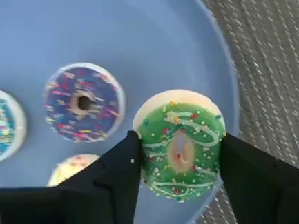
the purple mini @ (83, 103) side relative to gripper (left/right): left
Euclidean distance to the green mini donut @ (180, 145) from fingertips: 0.015 meters
